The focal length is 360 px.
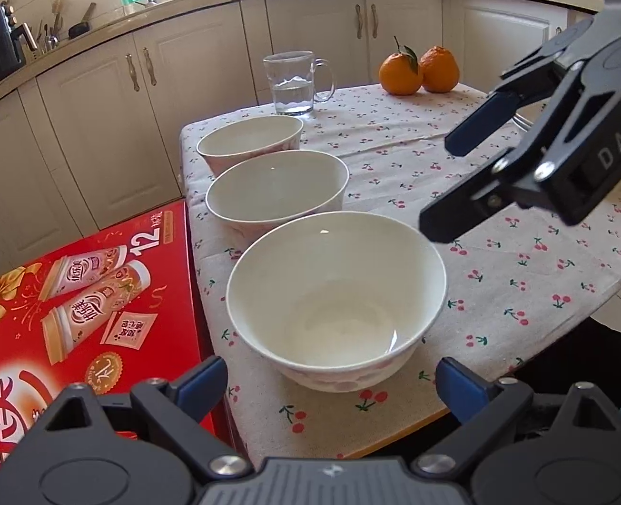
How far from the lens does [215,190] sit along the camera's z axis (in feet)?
0.887

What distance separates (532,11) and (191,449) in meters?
1.347

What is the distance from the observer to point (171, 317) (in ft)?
0.903

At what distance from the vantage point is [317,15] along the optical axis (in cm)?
108.8

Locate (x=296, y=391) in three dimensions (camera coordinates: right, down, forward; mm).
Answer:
(-8, 76, 185)

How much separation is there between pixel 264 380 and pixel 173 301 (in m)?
0.136

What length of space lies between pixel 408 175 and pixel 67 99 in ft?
3.907

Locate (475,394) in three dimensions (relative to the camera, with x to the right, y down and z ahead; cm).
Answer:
(5.1, 4.3, 9.5)

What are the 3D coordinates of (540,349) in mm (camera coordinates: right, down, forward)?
(139, 57, 176)

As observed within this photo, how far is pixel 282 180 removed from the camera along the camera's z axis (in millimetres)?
304

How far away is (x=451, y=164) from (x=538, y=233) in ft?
0.450

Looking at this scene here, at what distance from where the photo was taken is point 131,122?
3.548ft

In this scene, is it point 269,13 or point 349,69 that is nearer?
point 269,13

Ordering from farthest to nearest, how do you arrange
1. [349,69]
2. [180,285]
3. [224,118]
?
1. [349,69]
2. [224,118]
3. [180,285]

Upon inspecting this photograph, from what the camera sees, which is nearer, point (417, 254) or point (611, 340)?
point (417, 254)

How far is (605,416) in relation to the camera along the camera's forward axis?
0.184 feet

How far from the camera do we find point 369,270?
8.30 inches

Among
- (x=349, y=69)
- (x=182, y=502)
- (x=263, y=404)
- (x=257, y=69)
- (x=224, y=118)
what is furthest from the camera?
(x=349, y=69)

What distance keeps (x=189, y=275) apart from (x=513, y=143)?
1.402 feet

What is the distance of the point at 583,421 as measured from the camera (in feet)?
0.208

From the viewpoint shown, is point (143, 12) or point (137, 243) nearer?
point (137, 243)

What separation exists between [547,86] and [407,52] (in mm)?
462

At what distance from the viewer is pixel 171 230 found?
1.224ft
